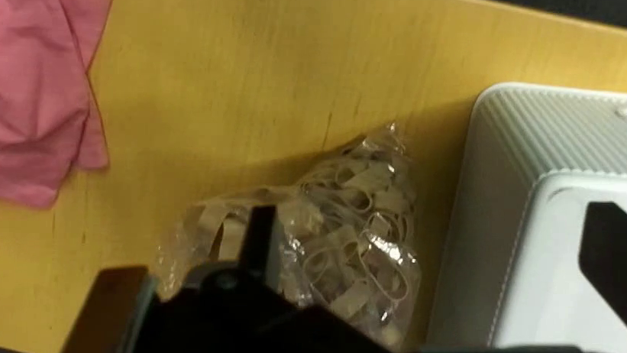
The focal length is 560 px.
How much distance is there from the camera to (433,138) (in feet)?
1.49

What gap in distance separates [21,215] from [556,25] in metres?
0.51

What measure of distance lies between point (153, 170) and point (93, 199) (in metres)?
0.07

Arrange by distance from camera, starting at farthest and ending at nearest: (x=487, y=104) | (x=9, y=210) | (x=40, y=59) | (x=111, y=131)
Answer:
(x=9, y=210) > (x=111, y=131) > (x=40, y=59) > (x=487, y=104)

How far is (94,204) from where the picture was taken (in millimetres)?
535

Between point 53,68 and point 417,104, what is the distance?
0.30m

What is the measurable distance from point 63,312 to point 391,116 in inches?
15.69

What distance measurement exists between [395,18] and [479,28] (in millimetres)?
65

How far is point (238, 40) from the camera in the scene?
452 millimetres

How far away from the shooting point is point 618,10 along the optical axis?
43.77 inches

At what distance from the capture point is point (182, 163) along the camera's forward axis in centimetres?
50.4

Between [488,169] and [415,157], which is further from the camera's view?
[415,157]

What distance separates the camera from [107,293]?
4.46 inches

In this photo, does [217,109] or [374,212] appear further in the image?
[217,109]

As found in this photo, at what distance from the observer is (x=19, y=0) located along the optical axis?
454 millimetres

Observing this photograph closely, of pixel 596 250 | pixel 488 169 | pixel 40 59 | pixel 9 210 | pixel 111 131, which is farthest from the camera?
pixel 9 210

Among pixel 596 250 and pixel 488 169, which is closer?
pixel 596 250

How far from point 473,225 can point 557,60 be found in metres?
0.14

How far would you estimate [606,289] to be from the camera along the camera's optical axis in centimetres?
14.9

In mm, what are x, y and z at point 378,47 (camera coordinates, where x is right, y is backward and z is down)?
(51, -437, -101)

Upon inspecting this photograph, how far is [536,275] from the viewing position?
312 millimetres

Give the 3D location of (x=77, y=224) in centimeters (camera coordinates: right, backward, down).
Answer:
(-22.6, -54.7, 4.6)

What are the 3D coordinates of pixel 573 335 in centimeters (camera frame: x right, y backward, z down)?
(15.4, -32.8, 9.4)
